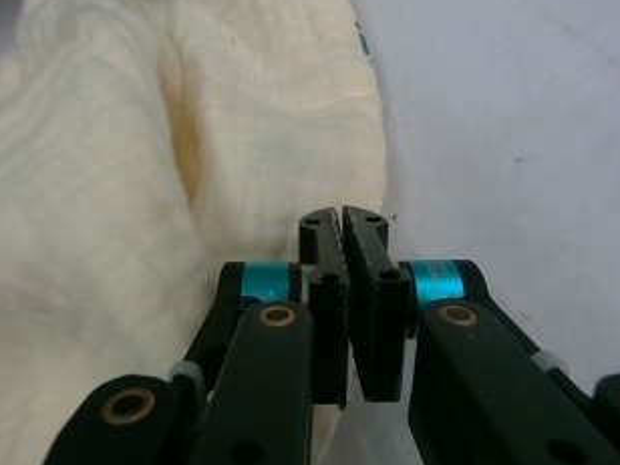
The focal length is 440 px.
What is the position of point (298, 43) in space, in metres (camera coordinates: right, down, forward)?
(-0.004, -0.068, 0.157)

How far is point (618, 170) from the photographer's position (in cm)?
11.8

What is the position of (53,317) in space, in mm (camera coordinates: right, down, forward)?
(-87, 29, 144)

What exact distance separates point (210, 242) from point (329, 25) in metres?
0.093

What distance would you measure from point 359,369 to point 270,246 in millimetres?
44

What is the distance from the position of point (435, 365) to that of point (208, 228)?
0.269 ft

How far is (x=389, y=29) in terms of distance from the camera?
0.519 feet

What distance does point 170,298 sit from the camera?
0.124 m

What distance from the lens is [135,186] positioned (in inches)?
5.92

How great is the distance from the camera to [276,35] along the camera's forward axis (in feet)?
0.527

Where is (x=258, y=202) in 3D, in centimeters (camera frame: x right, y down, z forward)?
(-1.5, -0.8, 12.3)

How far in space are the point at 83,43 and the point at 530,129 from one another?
170mm

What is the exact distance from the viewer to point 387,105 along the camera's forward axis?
14.1 centimetres

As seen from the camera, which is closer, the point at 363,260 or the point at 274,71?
the point at 363,260

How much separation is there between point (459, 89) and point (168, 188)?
10.0cm

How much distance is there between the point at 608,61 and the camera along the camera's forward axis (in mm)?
133

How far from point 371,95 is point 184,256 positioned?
0.076 meters

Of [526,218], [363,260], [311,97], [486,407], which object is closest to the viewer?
[486,407]

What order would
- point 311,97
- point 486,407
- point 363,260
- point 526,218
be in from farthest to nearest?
1. point 311,97
2. point 526,218
3. point 363,260
4. point 486,407

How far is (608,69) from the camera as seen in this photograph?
132 millimetres

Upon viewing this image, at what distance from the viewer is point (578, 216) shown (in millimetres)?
116

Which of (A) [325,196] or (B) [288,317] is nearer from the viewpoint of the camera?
(B) [288,317]

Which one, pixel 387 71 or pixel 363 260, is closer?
pixel 363 260
